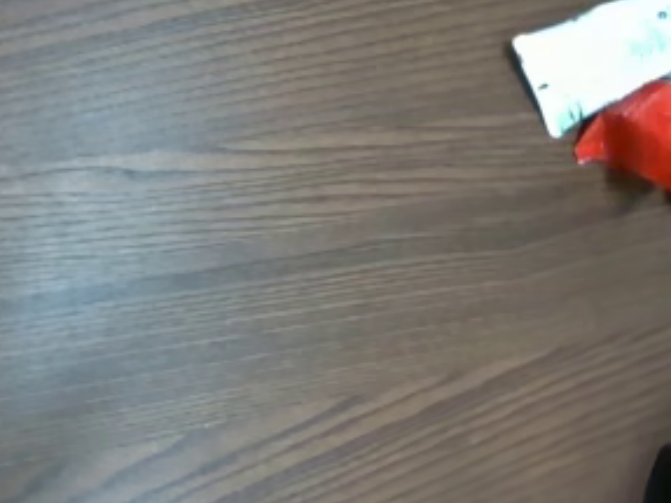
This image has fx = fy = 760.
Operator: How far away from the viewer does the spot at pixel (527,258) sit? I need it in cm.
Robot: 54.1 centimeters.
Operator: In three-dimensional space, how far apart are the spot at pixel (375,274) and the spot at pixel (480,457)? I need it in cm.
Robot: 13.8 centimeters.
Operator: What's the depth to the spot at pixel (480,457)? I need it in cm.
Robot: 51.3 centimeters.
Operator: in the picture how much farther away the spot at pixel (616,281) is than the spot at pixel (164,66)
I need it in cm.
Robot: 13.0 centimeters.
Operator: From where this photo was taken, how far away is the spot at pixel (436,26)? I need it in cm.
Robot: 52.7 centimeters.
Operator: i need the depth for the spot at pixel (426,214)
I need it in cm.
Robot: 51.1 centimeters.
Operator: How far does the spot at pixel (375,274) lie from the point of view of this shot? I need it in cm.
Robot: 49.1 centimeters.
